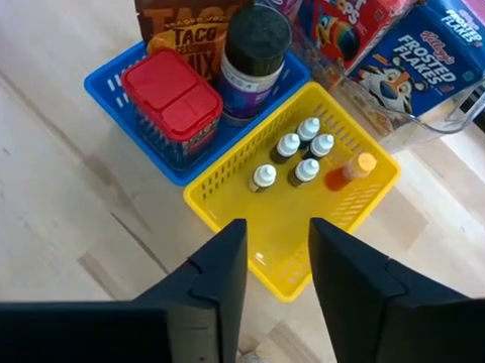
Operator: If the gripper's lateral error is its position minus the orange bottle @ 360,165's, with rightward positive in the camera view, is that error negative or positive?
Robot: negative
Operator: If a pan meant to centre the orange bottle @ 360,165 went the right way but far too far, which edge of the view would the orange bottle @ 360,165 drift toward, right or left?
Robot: left
